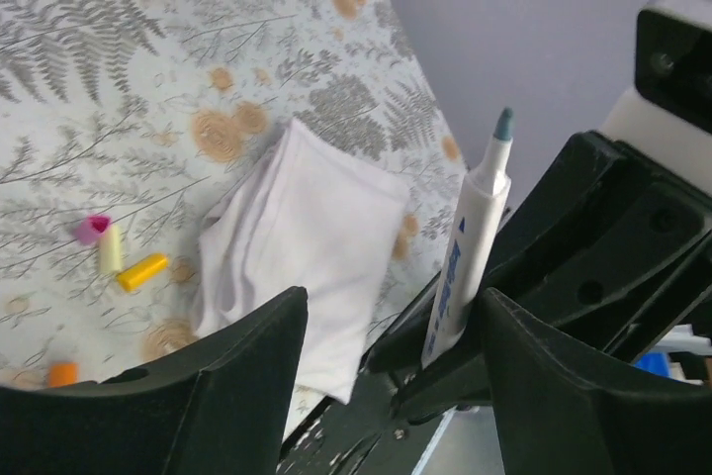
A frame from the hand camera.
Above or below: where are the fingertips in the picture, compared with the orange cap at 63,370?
Above

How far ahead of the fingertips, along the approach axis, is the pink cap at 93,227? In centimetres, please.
8.1 centimetres

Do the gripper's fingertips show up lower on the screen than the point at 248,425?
No

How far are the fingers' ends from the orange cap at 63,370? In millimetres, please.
213 millimetres

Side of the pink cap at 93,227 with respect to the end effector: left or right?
Left

